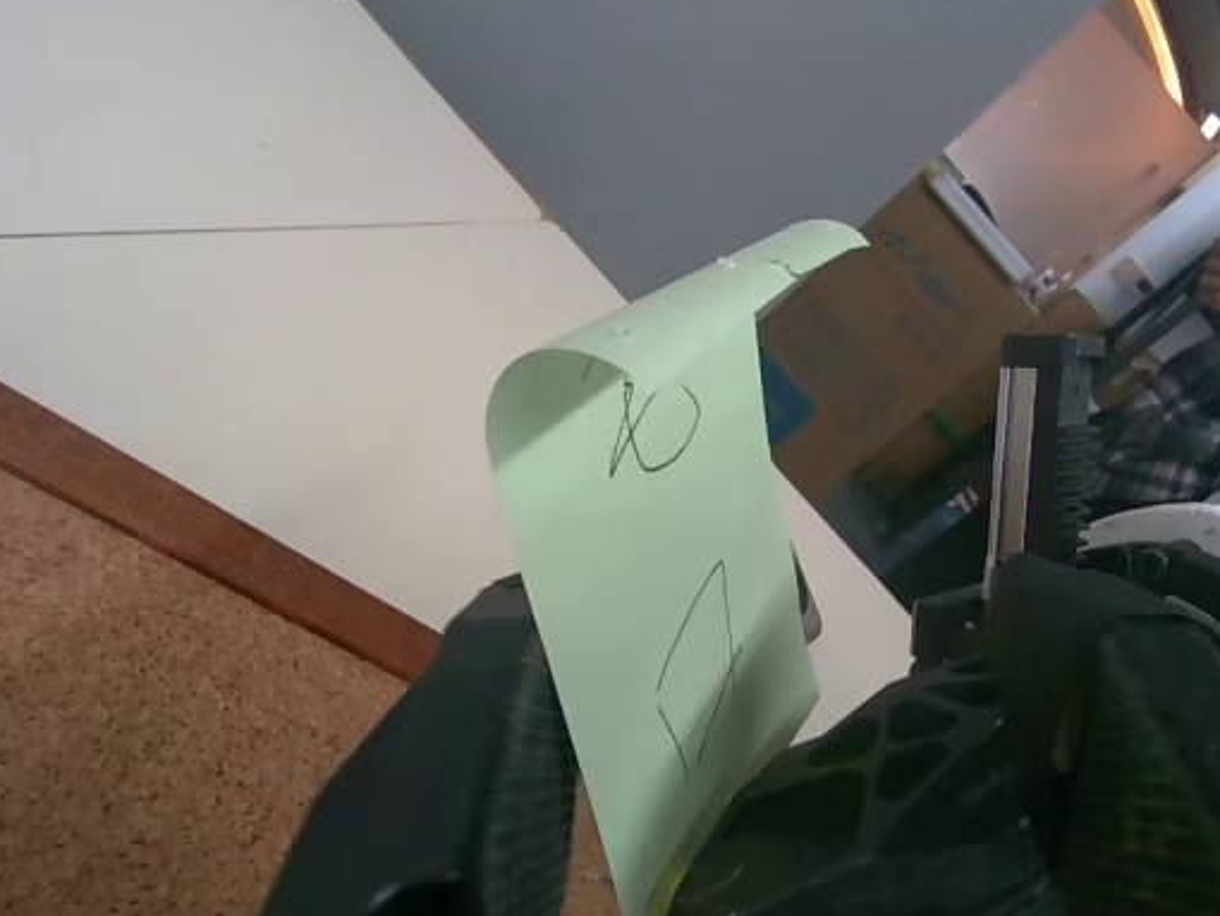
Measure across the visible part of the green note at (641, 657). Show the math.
Physical size ≈ 5.8 cm
Opposite edges: (618, 894), (680, 280)
Apparent size = √((680 − 618)² + (894 − 280)²) = 617 px
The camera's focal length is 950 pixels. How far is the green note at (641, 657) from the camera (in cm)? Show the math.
Distance from the camera = focal length × physical size ÷ apparent size = 950 × 5.8 ÷ 617 = 8.9 cm
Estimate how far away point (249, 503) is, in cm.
23.0
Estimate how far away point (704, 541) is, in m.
0.098
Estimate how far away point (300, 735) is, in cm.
18.7
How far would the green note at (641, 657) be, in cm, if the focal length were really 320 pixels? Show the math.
Distance from the camera = focal length × physical size ÷ apparent size = 320 × 5.8 ÷ 617 = 3.0 cm
